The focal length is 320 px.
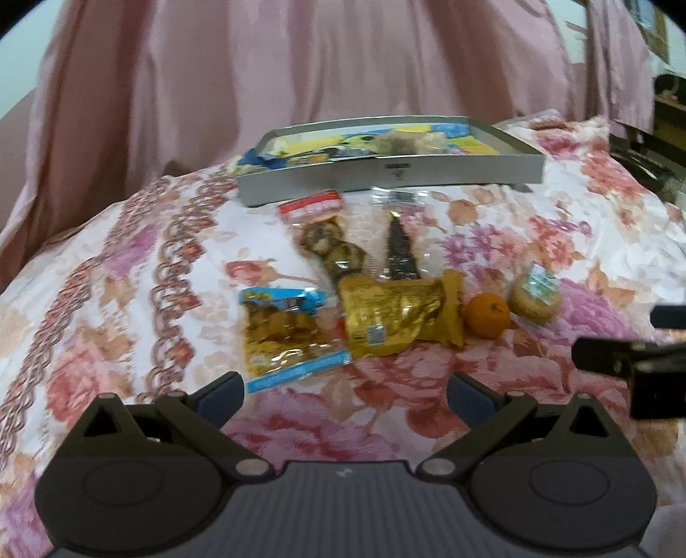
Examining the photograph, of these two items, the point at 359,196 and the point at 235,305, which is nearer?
the point at 235,305

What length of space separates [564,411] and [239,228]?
0.292m

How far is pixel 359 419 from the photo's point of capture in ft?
0.613

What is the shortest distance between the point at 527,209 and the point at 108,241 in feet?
1.782

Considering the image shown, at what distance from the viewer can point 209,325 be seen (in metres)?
0.230

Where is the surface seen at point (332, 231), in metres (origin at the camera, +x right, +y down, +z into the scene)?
(-0.011, -0.055, 0.259)

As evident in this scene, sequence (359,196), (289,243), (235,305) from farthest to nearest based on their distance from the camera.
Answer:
1. (359,196)
2. (289,243)
3. (235,305)

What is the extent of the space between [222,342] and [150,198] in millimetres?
351

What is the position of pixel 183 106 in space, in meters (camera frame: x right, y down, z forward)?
(-0.292, -0.343, 0.439)

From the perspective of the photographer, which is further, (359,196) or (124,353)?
(359,196)

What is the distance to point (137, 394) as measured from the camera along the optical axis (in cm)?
19.0

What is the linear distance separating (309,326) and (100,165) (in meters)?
0.572

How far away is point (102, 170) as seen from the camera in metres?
0.453

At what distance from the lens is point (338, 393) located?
0.201 metres

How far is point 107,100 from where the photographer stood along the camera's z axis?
1.192ft

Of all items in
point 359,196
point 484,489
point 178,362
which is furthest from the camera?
point 359,196

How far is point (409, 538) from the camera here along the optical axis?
0.040 m

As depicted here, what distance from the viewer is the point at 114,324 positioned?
240 mm

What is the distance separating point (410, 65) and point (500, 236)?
45.7 cm

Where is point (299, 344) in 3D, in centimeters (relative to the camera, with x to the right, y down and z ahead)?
(-3.2, 3.3, 21.9)

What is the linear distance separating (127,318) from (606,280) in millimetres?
487

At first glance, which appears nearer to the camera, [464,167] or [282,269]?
[282,269]

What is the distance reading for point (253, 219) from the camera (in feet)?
0.975
